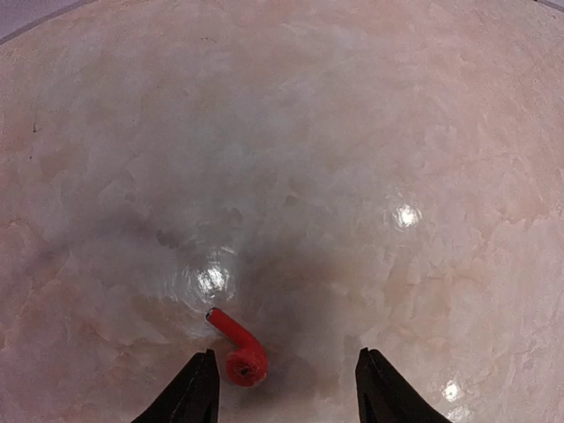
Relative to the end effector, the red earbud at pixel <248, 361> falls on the left.
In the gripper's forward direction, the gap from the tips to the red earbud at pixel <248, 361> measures 0.5 centimetres.
